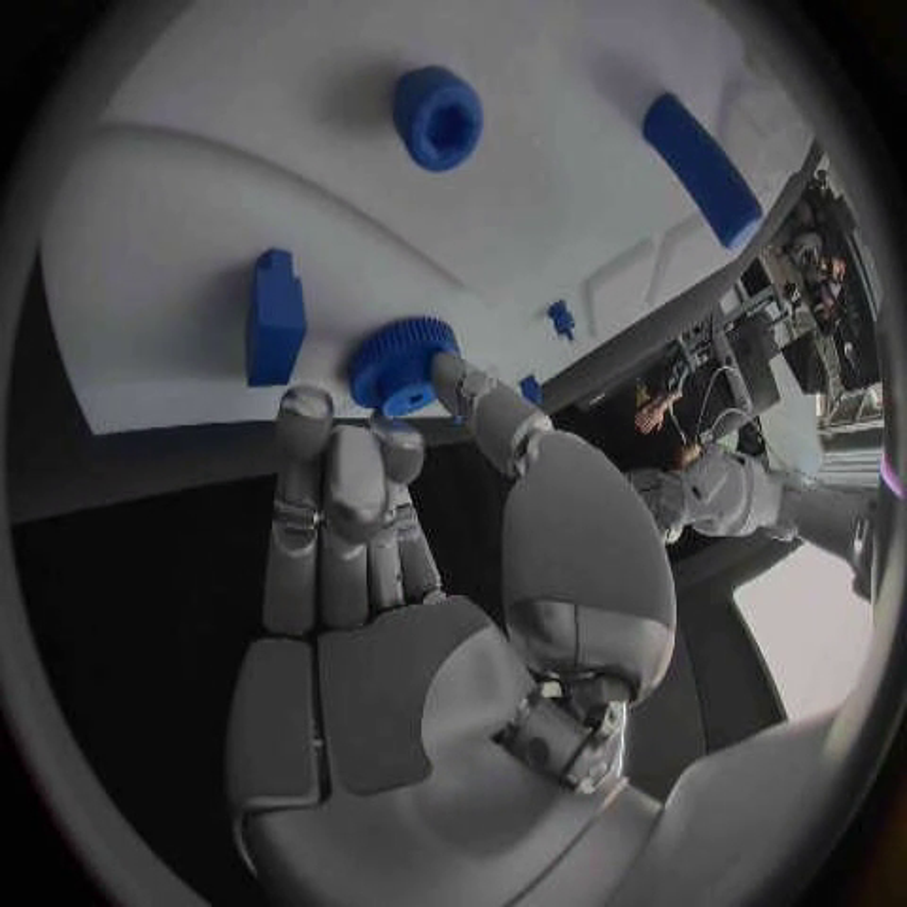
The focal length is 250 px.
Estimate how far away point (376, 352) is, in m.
0.11
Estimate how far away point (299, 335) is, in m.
0.05
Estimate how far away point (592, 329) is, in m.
0.20
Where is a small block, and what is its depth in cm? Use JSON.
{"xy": [276, 316], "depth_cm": 4.9}
